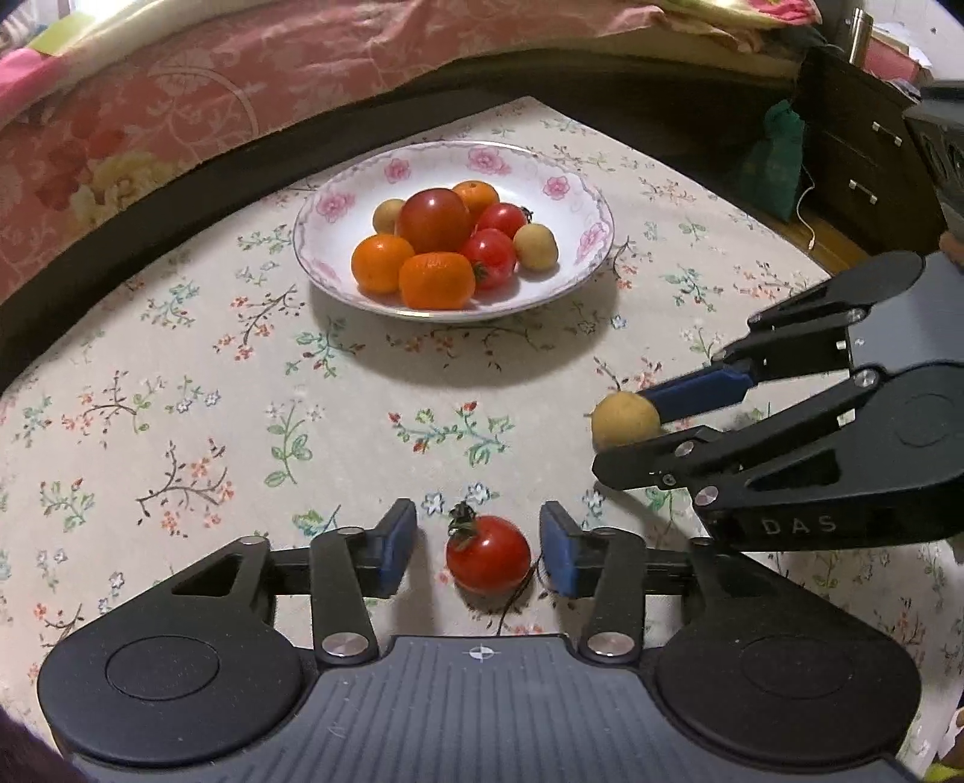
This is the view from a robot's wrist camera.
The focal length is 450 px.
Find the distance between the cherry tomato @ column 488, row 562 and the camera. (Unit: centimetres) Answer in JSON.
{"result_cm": 14.0}
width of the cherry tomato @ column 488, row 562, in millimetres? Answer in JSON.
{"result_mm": 30}
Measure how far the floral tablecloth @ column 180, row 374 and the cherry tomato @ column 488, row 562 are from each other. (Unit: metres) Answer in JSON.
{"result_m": 0.195}
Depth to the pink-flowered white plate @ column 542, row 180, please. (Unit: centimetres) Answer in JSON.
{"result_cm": 27.1}
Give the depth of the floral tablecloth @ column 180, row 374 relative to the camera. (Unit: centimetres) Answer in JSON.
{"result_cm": 20.9}
